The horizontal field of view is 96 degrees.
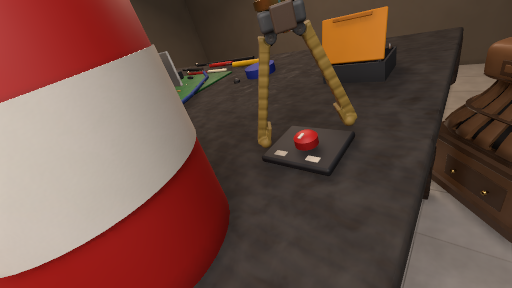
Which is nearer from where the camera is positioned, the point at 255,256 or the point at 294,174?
the point at 255,256

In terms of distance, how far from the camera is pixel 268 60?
375mm

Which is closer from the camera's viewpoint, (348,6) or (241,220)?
(241,220)

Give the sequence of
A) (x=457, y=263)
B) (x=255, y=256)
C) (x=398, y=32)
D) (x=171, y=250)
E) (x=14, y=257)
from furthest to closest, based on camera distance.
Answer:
(x=398, y=32) > (x=457, y=263) > (x=255, y=256) > (x=171, y=250) > (x=14, y=257)

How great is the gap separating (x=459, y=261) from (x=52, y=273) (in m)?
1.257

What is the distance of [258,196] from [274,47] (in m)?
3.343

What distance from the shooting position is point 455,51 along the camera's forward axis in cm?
67.6

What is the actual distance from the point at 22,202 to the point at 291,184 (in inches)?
13.17

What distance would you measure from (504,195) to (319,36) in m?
2.571

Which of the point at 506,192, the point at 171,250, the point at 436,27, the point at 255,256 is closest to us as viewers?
the point at 171,250

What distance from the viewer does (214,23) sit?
380.2 cm

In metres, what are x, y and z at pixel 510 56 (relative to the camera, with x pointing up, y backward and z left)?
(0.293, -0.778, -0.853)

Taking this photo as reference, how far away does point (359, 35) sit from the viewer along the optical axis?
63.4 centimetres

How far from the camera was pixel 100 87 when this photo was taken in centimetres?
19.4

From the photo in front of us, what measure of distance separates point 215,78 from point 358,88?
787 mm

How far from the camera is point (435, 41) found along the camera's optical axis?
0.785m

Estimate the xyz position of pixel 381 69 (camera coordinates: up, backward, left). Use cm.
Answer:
(20.2, -63.0, -34.1)

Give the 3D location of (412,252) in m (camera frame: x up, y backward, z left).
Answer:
(-0.462, -0.988, -0.666)

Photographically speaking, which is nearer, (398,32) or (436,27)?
(436,27)

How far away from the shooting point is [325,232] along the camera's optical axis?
312mm

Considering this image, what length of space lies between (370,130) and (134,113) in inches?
16.96

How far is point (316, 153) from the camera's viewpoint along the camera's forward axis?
1.427 ft

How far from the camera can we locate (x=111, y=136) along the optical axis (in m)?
0.204
